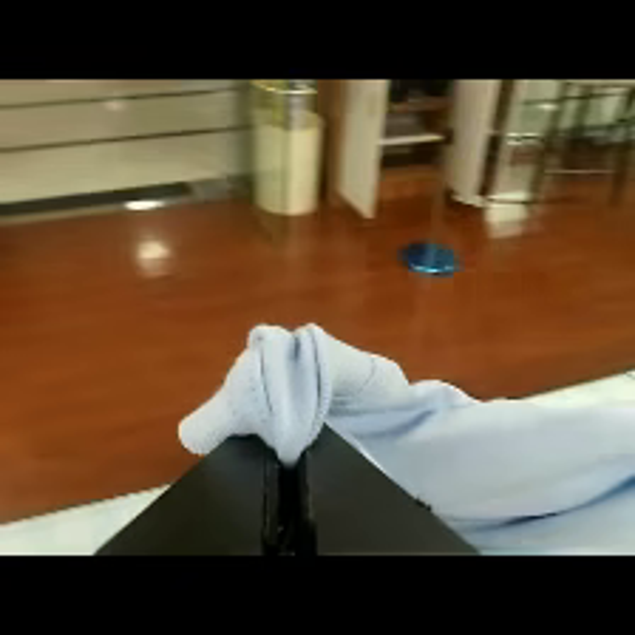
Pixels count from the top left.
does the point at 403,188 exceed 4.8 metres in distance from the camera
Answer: no
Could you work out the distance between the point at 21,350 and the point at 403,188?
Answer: Around 1.46 metres.
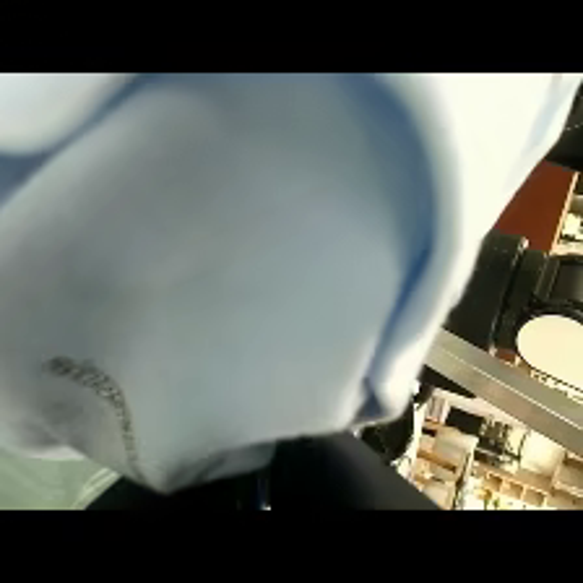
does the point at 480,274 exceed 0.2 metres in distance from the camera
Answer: yes
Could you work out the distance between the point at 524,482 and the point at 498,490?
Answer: Around 0.13 metres.
